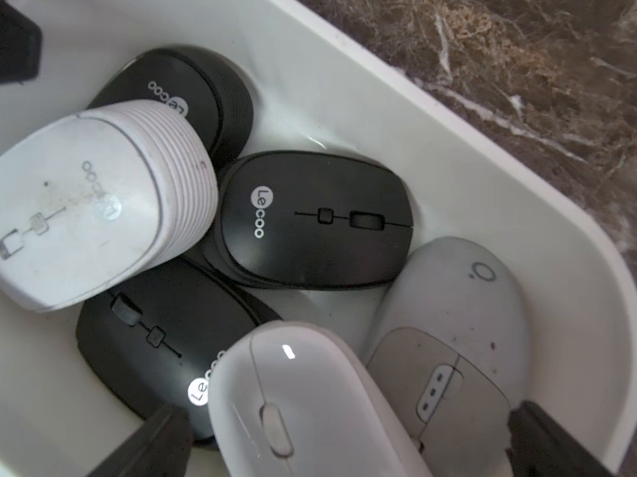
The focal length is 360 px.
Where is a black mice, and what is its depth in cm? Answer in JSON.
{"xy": [311, 227], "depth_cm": 15.1}
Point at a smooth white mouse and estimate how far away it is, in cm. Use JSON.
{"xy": [342, 467], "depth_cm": 10.4}
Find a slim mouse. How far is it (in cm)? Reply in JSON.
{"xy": [448, 350], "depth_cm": 13.5}
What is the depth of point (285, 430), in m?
0.107
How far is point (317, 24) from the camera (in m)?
0.126
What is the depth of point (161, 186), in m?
0.126
